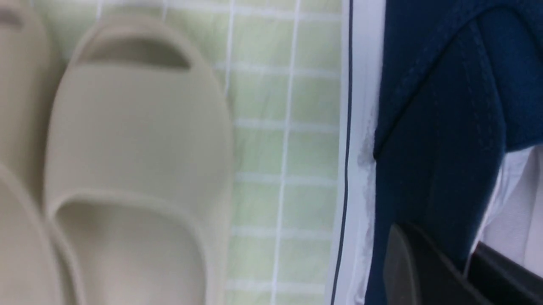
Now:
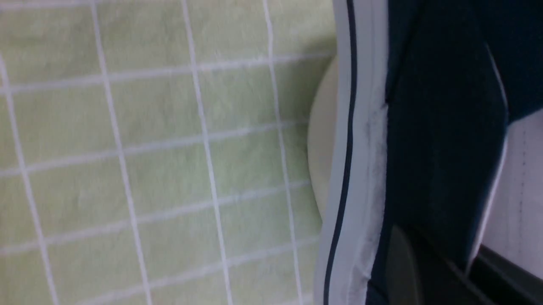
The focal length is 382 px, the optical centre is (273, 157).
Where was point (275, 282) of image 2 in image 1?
hidden
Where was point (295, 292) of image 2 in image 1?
hidden
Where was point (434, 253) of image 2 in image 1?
on the gripper
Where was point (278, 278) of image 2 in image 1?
hidden
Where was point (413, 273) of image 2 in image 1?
on the gripper
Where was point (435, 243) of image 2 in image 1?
on the gripper
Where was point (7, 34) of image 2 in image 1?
out of view
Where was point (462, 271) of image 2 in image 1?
on the gripper
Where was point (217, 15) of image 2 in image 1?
out of view
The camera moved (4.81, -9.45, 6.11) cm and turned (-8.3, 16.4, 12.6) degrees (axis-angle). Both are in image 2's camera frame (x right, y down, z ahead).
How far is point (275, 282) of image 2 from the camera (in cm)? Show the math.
Same point in image 1: hidden, so can't triangulate
Estimated depth ≈ 26.3 cm
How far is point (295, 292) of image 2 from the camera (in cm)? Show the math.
Same point in image 1: hidden, so can't triangulate
Estimated depth ≈ 26.9 cm
